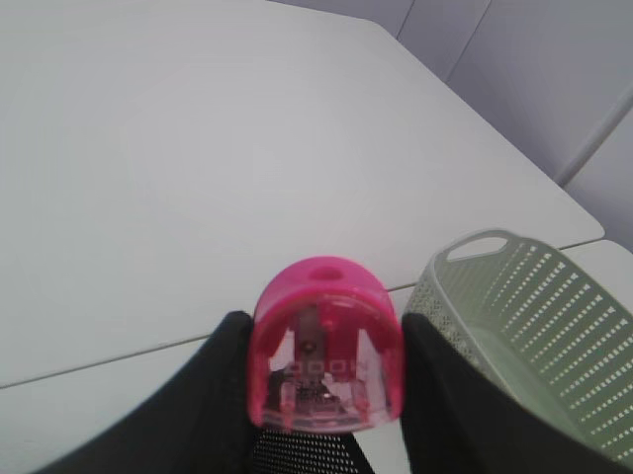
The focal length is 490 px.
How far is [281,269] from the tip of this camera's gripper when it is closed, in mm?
256

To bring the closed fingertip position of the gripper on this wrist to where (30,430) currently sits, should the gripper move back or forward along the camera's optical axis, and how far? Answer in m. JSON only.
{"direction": "forward", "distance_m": 0.115}

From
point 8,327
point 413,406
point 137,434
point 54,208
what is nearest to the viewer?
point 137,434

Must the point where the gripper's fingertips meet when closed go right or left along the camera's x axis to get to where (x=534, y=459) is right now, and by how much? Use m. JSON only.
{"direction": "right", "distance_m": 0.026}

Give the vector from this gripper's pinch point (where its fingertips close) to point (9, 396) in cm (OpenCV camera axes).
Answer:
(-15.5, 5.5, 12.2)

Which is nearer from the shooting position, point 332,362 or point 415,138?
point 332,362

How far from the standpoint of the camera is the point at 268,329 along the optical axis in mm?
105

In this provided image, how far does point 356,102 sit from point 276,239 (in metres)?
0.33

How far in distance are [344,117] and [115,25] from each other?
28.9cm

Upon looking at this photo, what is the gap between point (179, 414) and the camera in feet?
0.25

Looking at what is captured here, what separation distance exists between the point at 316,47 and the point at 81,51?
0.37m

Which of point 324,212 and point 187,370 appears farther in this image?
point 324,212

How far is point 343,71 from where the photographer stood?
731mm

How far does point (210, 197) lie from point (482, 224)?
1.003ft

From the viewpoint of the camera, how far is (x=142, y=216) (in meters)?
0.36

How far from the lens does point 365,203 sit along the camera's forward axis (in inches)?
19.17

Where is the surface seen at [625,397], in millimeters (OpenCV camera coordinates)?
(220, 127, 350)

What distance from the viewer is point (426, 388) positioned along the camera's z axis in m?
0.09

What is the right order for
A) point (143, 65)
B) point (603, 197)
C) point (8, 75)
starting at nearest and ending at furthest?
point (8, 75)
point (143, 65)
point (603, 197)

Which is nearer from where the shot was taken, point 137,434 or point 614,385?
point 137,434

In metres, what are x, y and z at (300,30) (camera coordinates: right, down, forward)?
(-0.028, -0.311, 0.796)

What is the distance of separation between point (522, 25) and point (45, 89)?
2.410ft

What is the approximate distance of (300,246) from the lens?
1.318 feet

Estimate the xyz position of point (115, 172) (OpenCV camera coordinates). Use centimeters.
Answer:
(-16.0, -3.8, 38.8)

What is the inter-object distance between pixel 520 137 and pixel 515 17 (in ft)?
0.69

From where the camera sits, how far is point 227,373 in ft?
0.30

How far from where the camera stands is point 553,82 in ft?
2.52
